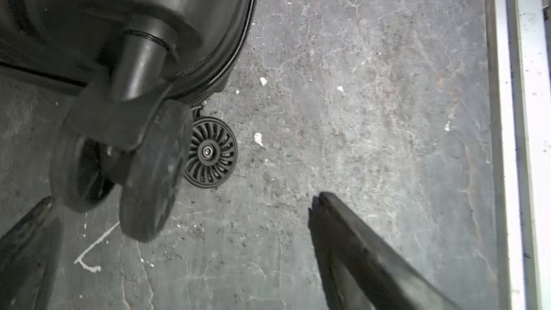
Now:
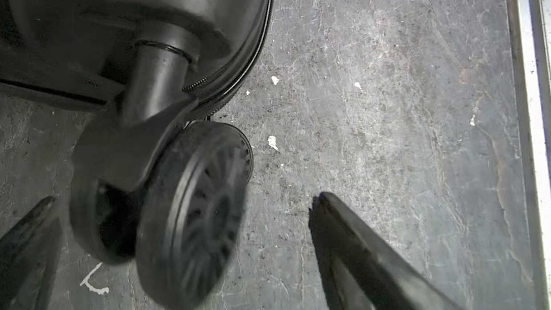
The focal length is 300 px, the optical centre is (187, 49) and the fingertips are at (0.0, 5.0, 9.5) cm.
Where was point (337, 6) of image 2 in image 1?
[324, 15]
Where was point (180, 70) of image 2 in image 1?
[159, 56]
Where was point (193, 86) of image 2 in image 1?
[176, 75]
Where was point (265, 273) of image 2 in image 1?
[246, 259]
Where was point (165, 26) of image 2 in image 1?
[148, 18]
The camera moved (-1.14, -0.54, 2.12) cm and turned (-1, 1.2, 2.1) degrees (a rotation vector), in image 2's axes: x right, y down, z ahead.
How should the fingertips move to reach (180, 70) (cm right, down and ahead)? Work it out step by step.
In image 1: (159, 56)
Lens distortion: small
With the camera's turn undone = (159, 56) rotated by (1, -1.2, -2.1) degrees = (153, 52)
Disparity in x = 153 − 180 = -27 px
Pixels from centre = 153 − 187 = -34 px
Depth = (focal length × move right − pixels from centre × move ahead) ÷ disparity = (300 × (-1.14) − (-34) × 2.12) ÷ (-27) = (-342 − (-72.08)) ÷ (-27) = -269.92 ÷ (-27) = 10.0 cm
Right of the camera = (x − centre x) × depth ÷ focal length = (180 − 187) × 10.0 ÷ 300 = -0.2 cm
Down from the camera = (y − centre y) × depth ÷ focal length = (70 − 49) × 10.0 ÷ 300 = 0.7 cm
From the fingertips = (right, down, depth) − fingertips = (-0.2, 0.7, 10.0) − (0.0, 5.0, 9.5) = (-0.2, -4.3, 0.5) cm
Between the fingers? no
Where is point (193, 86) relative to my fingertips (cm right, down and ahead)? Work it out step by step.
In image 1: (176, 75)
Lens distortion: small
With the camera's turn undone = (176, 75) rotated by (1, -1.2, -2.1) degrees = (171, 70)
Disparity in x = 171 − 193 = -22 px
Pixels from centre = 171 − 187 = -16 px
Depth = (focal length × move right − pixels from centre × move ahead) ÷ disparity = (300 × (-1.14) − (-16) × 2.12) ÷ (-22) = (-342 − (-33.92)) ÷ (-22) = -308.08 ÷ (-22) = 14.0 cm
Right of the camera = (x − centre x) × depth ÷ focal length = (193 − 187) × 14.0 ÷ 300 = 0.3 cm
Down from the camera = (y − centre y) × depth ÷ focal length = (86 − 49) × 14.0 ÷ 300 = 1.7 cm
From the fingertips = (right, down, depth) − fingertips = (0.3, 1.7, 14.0) − (0.0, 5.0, 9.5) = (0.3, -3.3, 4.5) cm
Between the fingers? no
